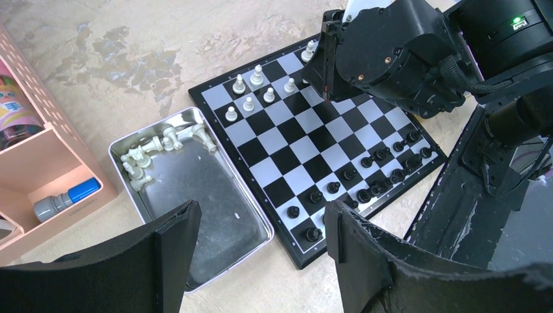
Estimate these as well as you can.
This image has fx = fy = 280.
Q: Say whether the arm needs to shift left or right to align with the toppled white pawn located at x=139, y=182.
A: left
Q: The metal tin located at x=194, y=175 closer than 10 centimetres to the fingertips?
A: no
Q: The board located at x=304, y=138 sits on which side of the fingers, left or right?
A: right
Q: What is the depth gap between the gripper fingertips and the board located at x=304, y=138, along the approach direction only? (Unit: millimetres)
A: 206 millimetres
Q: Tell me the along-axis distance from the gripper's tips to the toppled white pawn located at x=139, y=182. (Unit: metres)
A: 0.127 metres
